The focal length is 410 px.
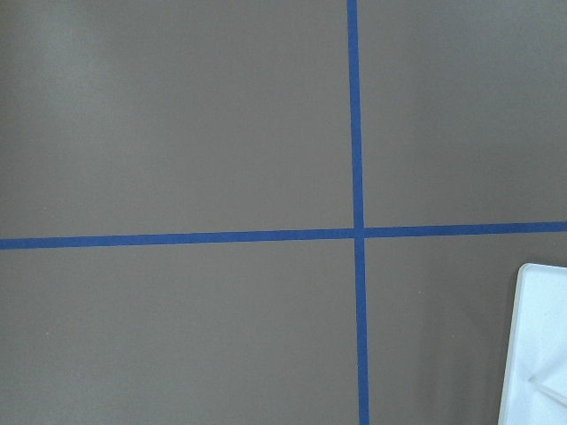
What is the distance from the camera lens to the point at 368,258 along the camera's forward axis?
409 millimetres

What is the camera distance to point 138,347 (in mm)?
401

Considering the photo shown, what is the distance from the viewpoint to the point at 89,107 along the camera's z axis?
40.2 centimetres

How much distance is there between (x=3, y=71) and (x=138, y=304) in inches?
10.37

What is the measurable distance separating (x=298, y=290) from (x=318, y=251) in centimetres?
4.4

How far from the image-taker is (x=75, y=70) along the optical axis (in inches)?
15.83

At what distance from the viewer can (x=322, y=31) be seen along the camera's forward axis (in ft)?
1.346

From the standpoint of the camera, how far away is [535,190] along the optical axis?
0.415m

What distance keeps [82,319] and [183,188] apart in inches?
6.32

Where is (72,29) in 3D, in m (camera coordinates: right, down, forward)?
(-0.208, -0.182, 0.403)

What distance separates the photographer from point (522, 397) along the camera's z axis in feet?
1.338

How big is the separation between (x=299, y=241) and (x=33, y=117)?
0.286 meters

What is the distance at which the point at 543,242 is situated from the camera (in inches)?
16.31

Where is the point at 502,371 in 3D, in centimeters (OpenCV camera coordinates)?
(21.9, 15.7, 41.2)

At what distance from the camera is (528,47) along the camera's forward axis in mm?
416

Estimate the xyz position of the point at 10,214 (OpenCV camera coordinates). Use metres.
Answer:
(-0.266, 0.000, 0.398)

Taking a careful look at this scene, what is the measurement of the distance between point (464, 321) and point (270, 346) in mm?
195

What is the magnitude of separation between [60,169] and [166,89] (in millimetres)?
129
